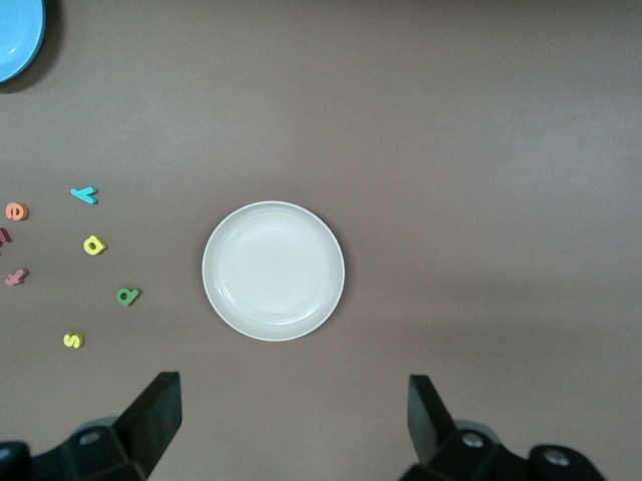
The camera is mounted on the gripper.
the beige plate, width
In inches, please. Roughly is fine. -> 8in
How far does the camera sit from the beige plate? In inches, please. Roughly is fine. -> 22in
